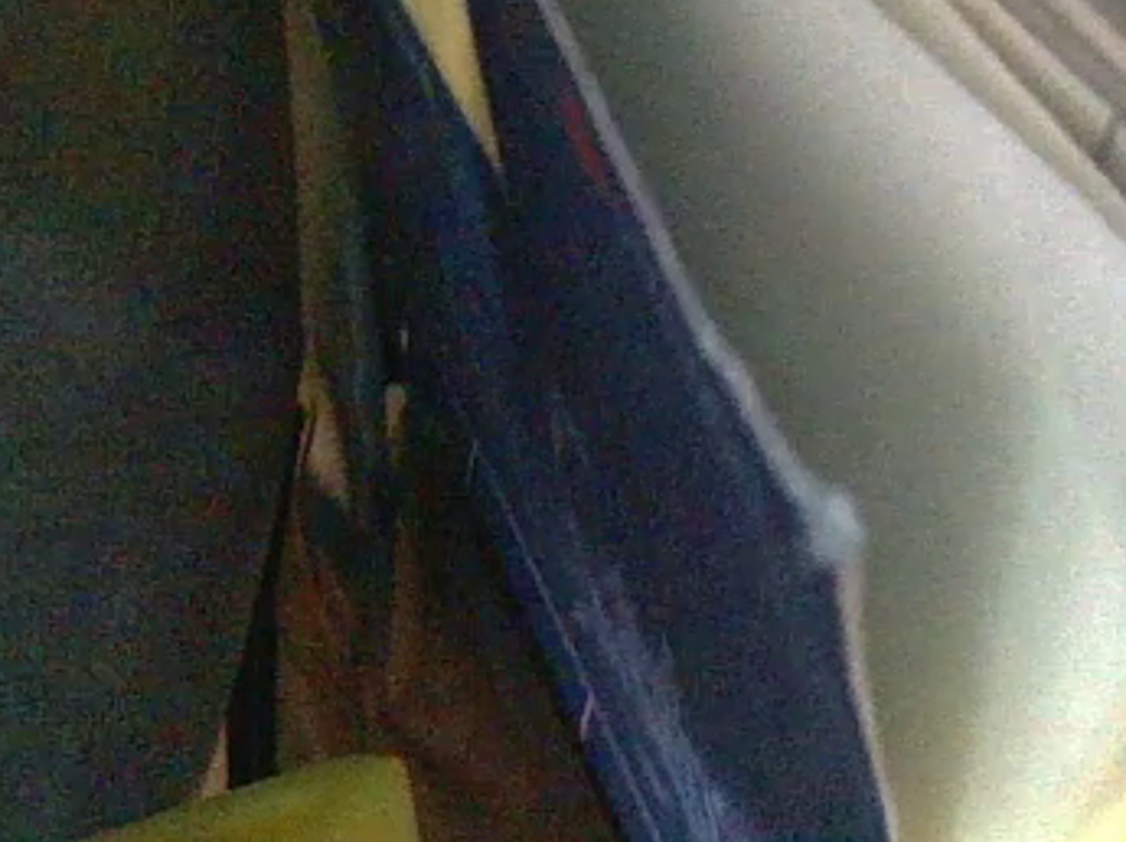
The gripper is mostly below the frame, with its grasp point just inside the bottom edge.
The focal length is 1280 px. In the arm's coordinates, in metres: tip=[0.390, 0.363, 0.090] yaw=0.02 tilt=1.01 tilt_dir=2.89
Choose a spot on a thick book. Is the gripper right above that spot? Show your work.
Thick book: at (912, 367)
Where the gripper would land: (859, 772)
Gap right in the image ~ 0.009 m
Gap up in the image ~ 0.035 m
Image right, in the arm's axes = (cos(yaw), sin(yaw)) = (cos(0.02), sin(0.02)) = (1.000, 0.020)
Image up, in the arm's axes = (-sin(yaw), cos(yaw)) = (-0.020, 1.000)
Move = gap right * image right + gap up * image up = 0.009 * (1.000, 0.020) + 0.035 * (-0.020, 1.000) = (0.008, 0.035) m
Target = tip + move = (0.390, 0.363) + (0.008, 0.035) = (0.398, 0.398) m
Distance to move = sqrt(0.008**2 + 0.035**2) = 0.036 m
Lined up (within 0.02 m)? 0.036 >= 0.02, so no
